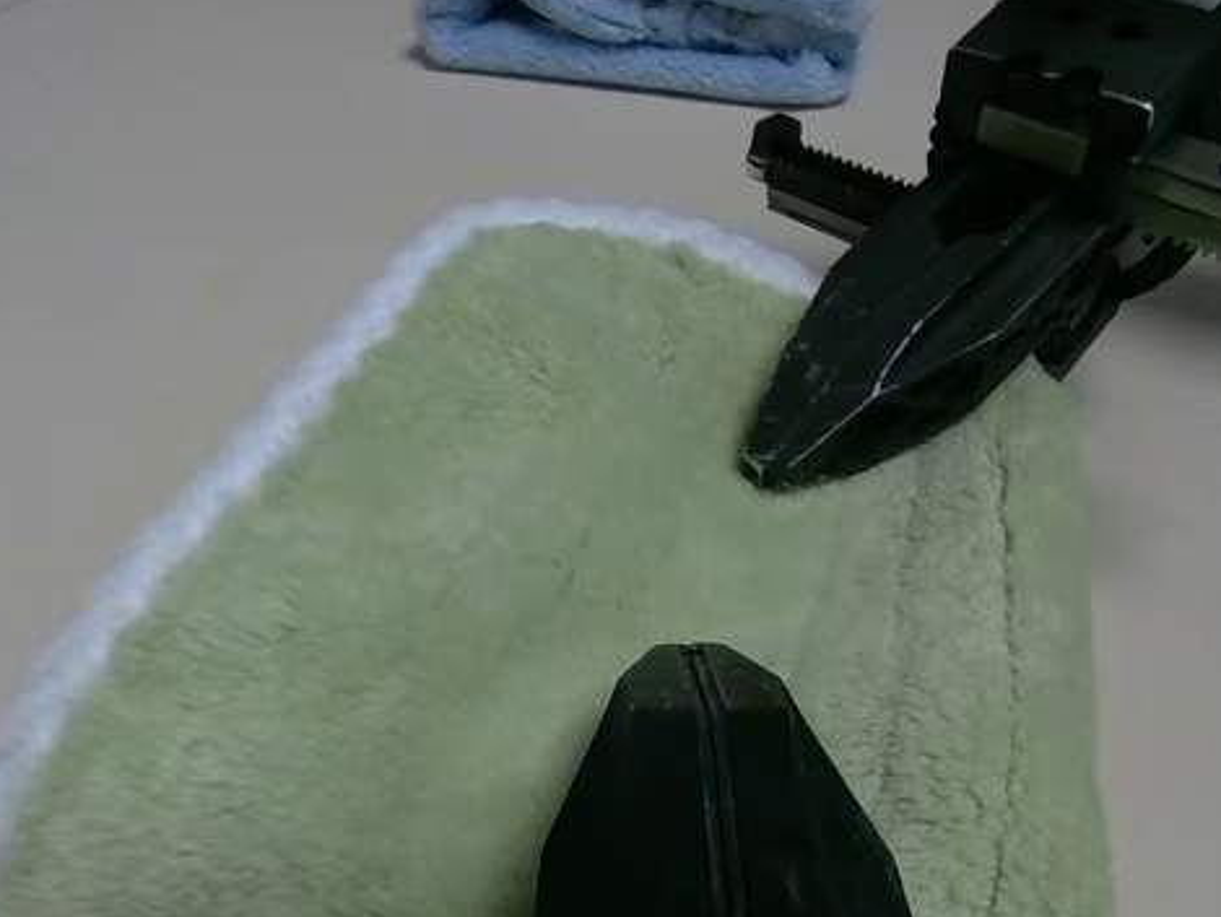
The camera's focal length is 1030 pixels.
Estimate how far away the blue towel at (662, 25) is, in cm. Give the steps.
Actual size ≈ 14.9 cm
Edges: (422, 25), (863, 25)
Size in the image = 863 - 422 = 441 px
Depth = focal length × actual size / size in the image = 1030 × 14.9 / 441 = 34.8 cm
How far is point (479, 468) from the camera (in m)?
0.178
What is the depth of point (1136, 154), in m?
0.175
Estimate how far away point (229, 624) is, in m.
0.145
